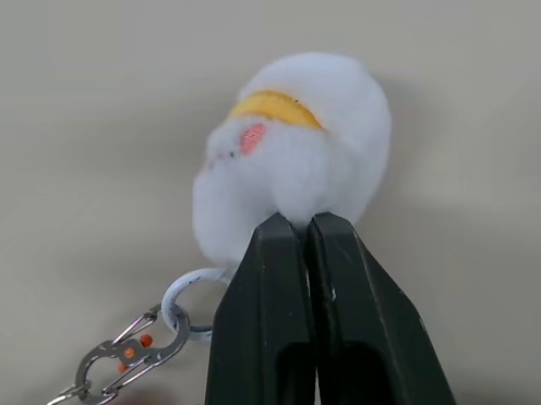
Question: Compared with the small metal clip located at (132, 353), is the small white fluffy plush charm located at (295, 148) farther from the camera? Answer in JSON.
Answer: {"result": false}

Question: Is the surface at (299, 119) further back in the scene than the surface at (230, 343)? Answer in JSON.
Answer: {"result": true}

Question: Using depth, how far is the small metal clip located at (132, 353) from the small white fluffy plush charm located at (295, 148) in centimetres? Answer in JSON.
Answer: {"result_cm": 7.5}

